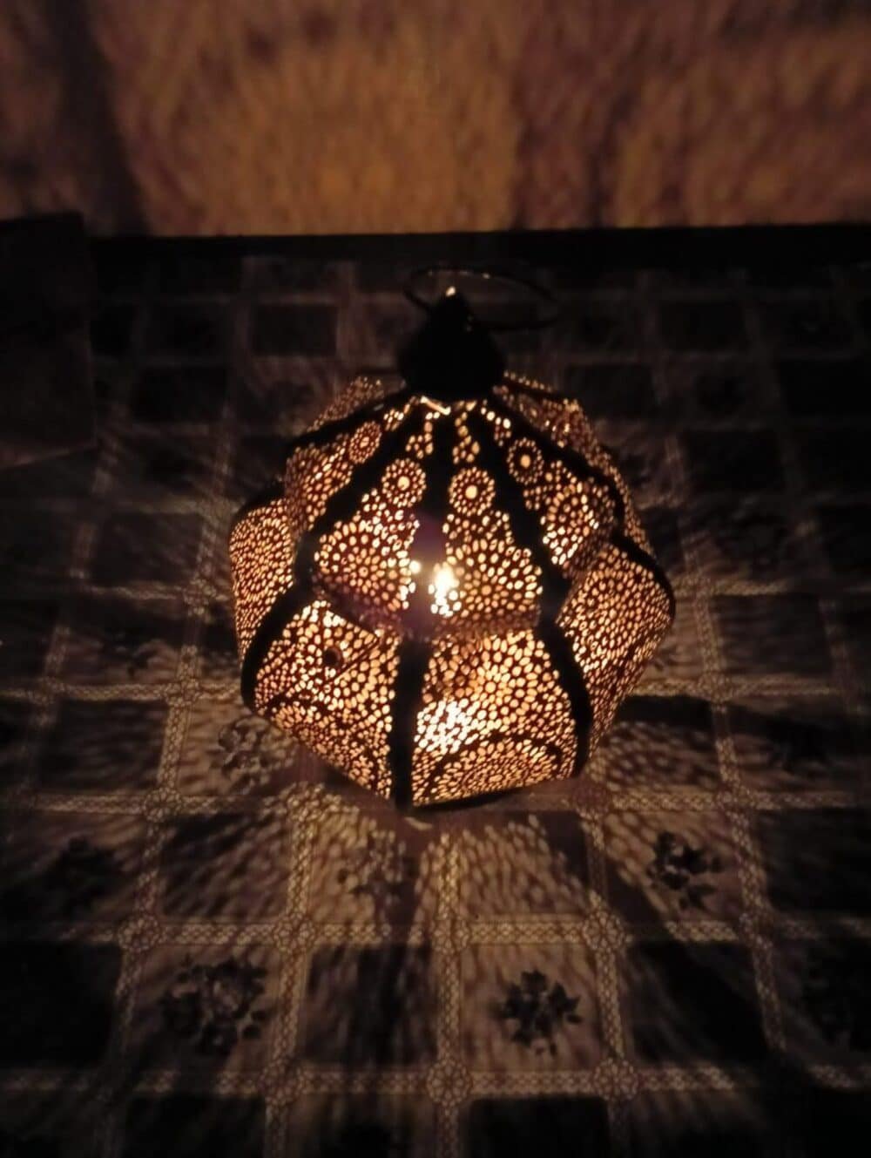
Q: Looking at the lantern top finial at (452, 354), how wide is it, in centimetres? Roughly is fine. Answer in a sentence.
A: The lantern top finial at (452, 354) has a width of 5 cm.
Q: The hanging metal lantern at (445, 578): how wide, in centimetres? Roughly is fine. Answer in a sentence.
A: Edge to edge, the hanging metal lantern at (445, 578) spans 23 cm.
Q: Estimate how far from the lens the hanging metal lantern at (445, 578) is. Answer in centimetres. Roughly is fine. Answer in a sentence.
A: In this image, the depth of the hanging metal lantern at (445, 578) is roughly 87 cm.
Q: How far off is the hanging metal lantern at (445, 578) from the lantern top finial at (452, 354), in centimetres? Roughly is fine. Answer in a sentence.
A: Going straight from the lantern top finial at (452, 354) to the hanging metal lantern at (445, 578) covers 12 cm.
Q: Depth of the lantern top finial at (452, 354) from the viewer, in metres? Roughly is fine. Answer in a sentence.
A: Looking through the camera, the lantern top finial at (452, 354) is about 0.82 m away.
